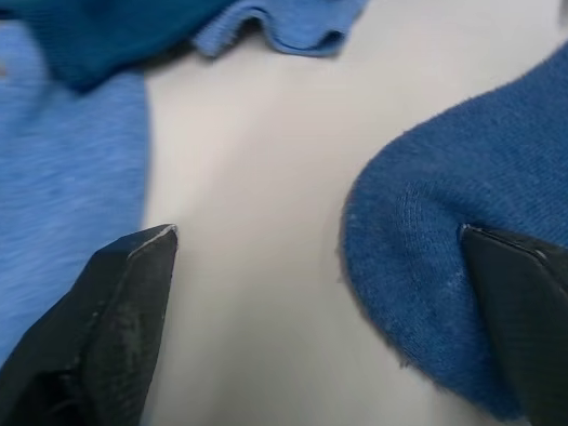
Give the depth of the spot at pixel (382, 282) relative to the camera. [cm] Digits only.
9.7

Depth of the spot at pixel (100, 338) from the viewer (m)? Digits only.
0.062

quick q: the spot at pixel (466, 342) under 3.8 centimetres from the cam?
no

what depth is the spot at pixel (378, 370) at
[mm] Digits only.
93

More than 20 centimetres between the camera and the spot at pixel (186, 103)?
no

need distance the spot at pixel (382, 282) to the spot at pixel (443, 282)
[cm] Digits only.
1.3

